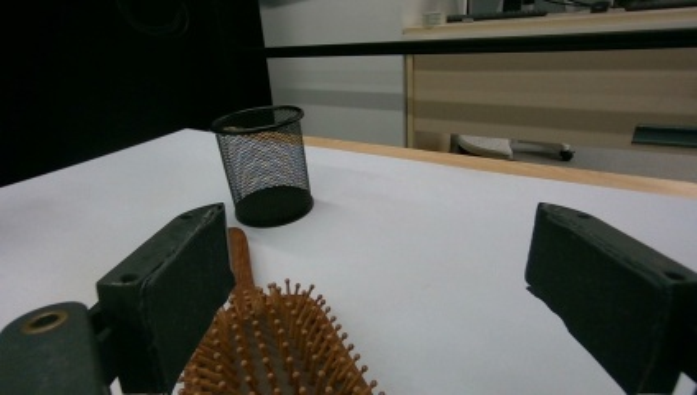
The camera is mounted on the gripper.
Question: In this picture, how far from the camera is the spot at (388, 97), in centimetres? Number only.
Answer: 154.3

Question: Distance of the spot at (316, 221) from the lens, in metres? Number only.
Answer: 0.350

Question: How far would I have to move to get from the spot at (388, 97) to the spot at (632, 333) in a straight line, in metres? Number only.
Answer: 1.548

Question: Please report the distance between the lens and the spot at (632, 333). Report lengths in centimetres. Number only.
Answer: 6.8

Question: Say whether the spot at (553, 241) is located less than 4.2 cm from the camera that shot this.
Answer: no

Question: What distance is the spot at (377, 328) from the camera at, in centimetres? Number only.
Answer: 22.3

